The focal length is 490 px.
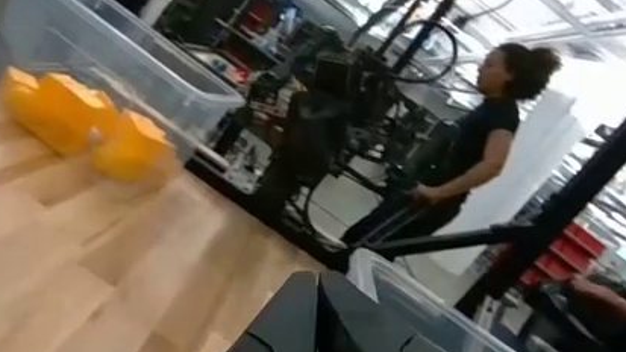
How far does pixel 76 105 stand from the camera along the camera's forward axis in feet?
1.643

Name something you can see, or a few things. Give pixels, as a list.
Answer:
- person (487, 123)

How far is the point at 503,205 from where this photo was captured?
4.830 metres

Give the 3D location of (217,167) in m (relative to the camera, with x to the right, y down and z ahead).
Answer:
(-0.153, -0.013, 0.778)

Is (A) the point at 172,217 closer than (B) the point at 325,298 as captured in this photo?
No

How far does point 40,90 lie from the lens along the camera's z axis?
50.0 cm

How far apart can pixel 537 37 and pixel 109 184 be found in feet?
16.547

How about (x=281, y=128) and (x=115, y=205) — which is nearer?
(x=115, y=205)

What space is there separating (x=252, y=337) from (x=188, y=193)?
610 mm

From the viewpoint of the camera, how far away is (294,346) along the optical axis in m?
0.068

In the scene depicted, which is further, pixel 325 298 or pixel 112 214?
pixel 112 214

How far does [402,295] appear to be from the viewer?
353 mm

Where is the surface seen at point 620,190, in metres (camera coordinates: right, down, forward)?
(2.760, 0.140, 4.620)

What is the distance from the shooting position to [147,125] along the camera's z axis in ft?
1.638

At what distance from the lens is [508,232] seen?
0.766 metres

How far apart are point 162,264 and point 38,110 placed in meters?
0.220

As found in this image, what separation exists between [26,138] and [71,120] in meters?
0.050

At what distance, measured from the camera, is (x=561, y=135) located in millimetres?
4684
